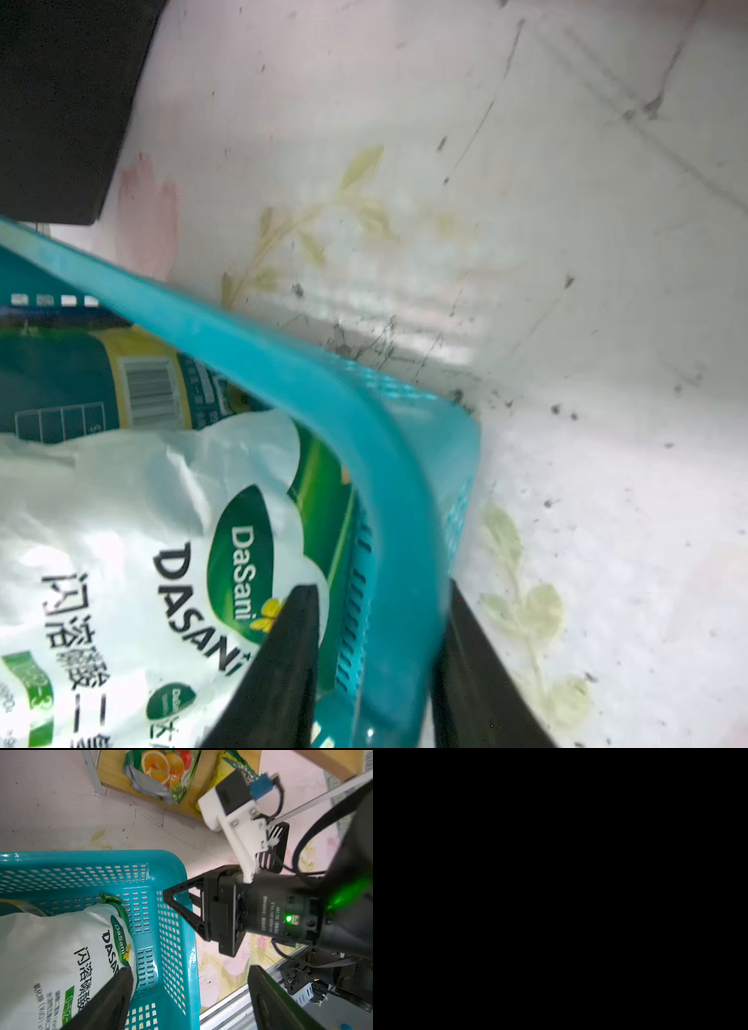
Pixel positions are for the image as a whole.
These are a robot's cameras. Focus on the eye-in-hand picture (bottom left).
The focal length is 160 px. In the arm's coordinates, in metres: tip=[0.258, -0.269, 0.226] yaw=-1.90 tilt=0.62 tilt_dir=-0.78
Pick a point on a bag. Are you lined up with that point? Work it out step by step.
Bag: pixel (161, 771)
Where the gripper would land if lowered vertically: (157, 925)
Gap right in the picture ≈ -0.007 m (measured in the arm's xy plane; from this camera angle, the point appears right of the landing spot)
Gap up in the picture ≈ 0.211 m
Picture right, in the arm's axes = (cos(yaw), sin(yaw)) = (cos(-1.90), sin(-1.90)) = (-0.323, -0.946)
Picture up, in the arm's axes = (-sin(yaw), cos(yaw)) = (0.946, -0.323)
Move = gap right * picture right + gap up * picture up = -0.007 * (-0.323, -0.946) + 0.211 * (0.946, -0.323) = (0.202, -0.062) m
New position = tip + move = (0.258, -0.269) + (0.202, -0.062) = (0.460, -0.331) m
Length of the move = sqrt(0.202^2 + (-0.062)^2) = 0.211 m
Lined up (within 0.02 m)? 0.211 >= 0.02, so no
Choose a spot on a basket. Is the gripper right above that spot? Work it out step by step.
Basket: pixel (66, 857)
Where the gripper would land if lowered vertically: (157, 925)
Gap right in the picture ≈ -0.108 m
Gap up in the picture ≈ 0.086 m
Picture right, in the arm's axes = (cos(yaw), sin(yaw)) = (cos(-1.90), sin(-1.90)) = (-0.323, -0.946)
Picture up, in the arm's axes = (-sin(yaw), cos(yaw)) = (0.946, -0.323)
Move = gap right * picture right + gap up * picture up = -0.108 * (-0.323, -0.946) + 0.086 * (0.946, -0.323) = (0.116, 0.074) m
New position = tip + move = (0.258, -0.269) + (0.116, 0.074) = (0.374, -0.195) m
Length of the move = sqrt(0.116^2 + 0.074^2) = 0.138 m
Lined up (within 0.02 m)? 0.138 >= 0.02, so no
